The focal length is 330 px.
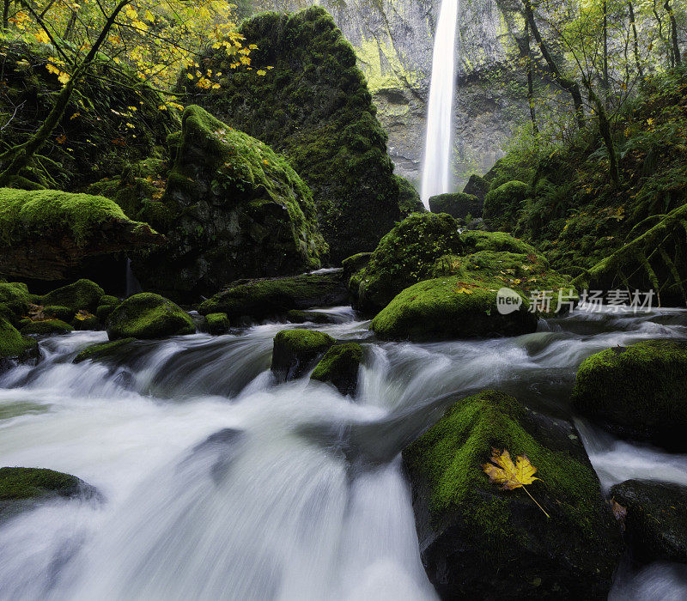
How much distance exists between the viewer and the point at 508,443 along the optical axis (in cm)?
172

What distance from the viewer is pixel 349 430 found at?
297cm

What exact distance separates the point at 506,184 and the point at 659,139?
26.1 ft

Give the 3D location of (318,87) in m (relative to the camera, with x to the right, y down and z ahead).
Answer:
(-1.19, -10.04, 15.73)

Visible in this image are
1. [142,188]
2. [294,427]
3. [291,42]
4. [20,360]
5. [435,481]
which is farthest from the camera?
[291,42]

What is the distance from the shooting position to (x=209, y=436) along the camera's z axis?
3021 mm

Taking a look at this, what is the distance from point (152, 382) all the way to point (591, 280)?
7.59 metres

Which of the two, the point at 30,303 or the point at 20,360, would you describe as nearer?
the point at 20,360

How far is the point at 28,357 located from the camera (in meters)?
4.86

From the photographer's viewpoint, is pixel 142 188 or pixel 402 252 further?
pixel 142 188

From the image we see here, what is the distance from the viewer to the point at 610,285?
596 cm

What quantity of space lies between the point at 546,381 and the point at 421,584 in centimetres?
237

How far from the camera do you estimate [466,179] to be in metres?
44.0

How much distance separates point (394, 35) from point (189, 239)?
5311 centimetres

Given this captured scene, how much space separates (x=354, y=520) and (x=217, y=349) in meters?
3.93

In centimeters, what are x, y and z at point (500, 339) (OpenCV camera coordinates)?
(221, 55, 471)

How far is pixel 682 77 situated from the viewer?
312 inches

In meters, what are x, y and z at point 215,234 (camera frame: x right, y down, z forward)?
(-3.25, -1.67, 8.52)

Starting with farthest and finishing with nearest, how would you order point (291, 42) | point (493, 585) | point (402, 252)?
point (291, 42) → point (402, 252) → point (493, 585)

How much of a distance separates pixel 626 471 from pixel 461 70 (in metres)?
53.7

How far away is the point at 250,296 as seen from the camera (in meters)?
7.23

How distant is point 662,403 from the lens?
7.23 feet

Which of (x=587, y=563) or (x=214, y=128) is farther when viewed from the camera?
(x=214, y=128)
